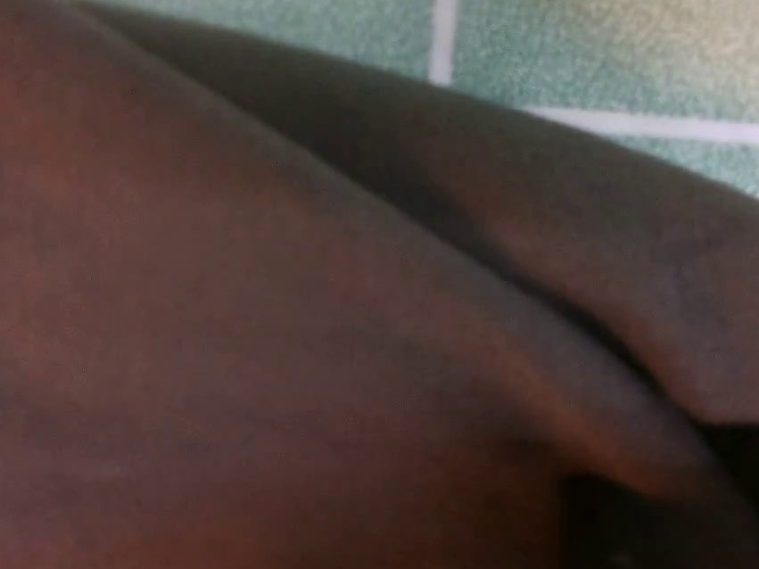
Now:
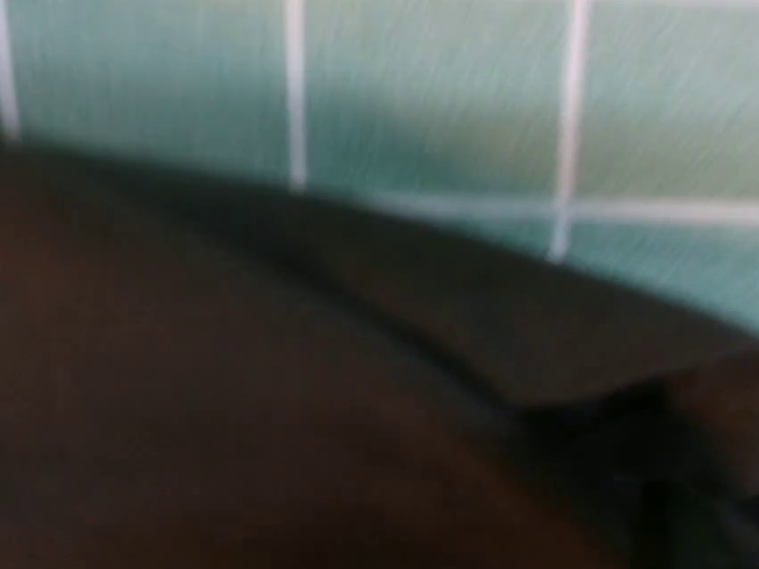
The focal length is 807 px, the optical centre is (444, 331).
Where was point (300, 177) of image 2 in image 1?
[441, 81]
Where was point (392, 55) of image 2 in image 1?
out of view
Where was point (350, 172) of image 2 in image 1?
[509, 73]
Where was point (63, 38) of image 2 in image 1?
out of view
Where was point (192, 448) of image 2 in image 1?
[284, 414]
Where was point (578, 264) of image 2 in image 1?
out of view
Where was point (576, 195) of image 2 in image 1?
out of view
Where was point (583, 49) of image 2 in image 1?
out of view
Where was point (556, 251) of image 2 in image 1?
out of view
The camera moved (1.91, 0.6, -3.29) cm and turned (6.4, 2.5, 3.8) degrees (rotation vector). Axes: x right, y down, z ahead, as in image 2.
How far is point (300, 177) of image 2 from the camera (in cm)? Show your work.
Same point in image 1: (441, 81)
Lens distortion: small
With the camera's turn undone = (441, 81) rotated by (-6.4, -2.5, -3.8) degrees = (393, 178)
Parallax in x = 393 - 300 = 93 px
Pixels from centre = 393 - 444 = -51 px
Depth = (focal length * move right - pixels from centre * move ahead) / parallax = (807 * 1.91 - (-51) * (-3.29)) / 93 = (1541.37 - 167.79) / 93 = 1373.58 / 93 = 14.8 cm
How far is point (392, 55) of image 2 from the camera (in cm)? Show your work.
Same point in image 1: out of view, so can't triangulate
Depth by eye ~ 14.1 cm
